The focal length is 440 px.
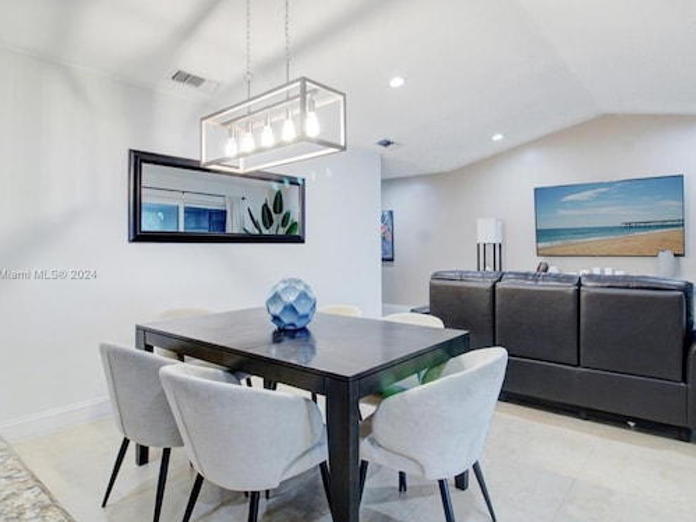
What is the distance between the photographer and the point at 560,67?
13.7ft

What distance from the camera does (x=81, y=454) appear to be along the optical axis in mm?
2690

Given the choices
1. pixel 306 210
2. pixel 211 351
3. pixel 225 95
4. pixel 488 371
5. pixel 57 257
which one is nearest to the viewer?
pixel 488 371

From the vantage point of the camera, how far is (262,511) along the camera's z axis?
6.76 ft

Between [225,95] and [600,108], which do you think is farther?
[600,108]

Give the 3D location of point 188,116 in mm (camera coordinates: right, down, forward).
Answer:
(-1334, -1213, 3795)

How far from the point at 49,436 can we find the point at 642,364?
3.91 meters

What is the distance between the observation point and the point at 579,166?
239 inches

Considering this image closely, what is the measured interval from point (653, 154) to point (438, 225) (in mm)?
3168

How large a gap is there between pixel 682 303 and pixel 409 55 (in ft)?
8.74

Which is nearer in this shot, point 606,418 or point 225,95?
point 606,418

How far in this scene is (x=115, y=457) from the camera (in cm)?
265

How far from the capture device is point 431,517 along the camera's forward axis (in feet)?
6.45

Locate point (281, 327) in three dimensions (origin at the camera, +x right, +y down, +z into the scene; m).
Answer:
(-0.36, 0.36, 2.36)

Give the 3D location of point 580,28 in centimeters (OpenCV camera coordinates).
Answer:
(179, -178, 336)

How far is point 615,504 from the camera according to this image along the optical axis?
2009mm

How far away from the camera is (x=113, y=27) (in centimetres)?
278

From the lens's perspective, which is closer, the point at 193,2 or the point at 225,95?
the point at 193,2

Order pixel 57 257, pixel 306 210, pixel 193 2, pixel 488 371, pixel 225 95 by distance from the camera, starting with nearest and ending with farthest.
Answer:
1. pixel 488 371
2. pixel 193 2
3. pixel 57 257
4. pixel 225 95
5. pixel 306 210

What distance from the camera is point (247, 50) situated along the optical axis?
319 cm

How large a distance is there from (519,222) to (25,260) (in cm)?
601

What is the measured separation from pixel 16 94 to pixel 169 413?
244 centimetres

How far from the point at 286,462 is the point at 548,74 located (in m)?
4.33
